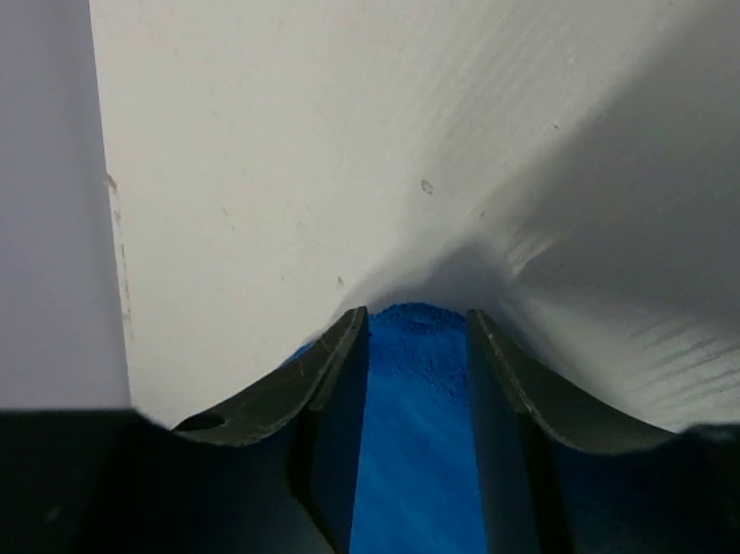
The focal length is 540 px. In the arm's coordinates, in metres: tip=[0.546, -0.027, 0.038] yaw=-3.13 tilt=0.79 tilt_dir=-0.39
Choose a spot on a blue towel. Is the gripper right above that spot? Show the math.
Blue towel: pixel (417, 527)
Going straight down, the gripper lands at: (470, 284)
Error right in the image ≈ -0.022 m
Error up in the image ≈ -0.161 m
Image right, in the arm's axes = (cos(yaw), sin(yaw)) = (cos(-3.13), sin(-3.13)) = (-1.000, -0.012)
Image up, in the arm's axes = (-sin(yaw), cos(yaw)) = (0.012, -1.000)
Move = error right × image right + error up × image up = -0.022 × (-1.000, -0.012) + (-0.161) × (0.012, -1.000) = (0.020, 0.161) m
Target = tip + move = (0.546, -0.027) + (0.020, 0.161) = (0.566, 0.134) m
Length of the move = √(0.020² + 0.161²) = 0.162 m
Lined up (within 0.02 m)? 0.162 ≥ 0.02, so no
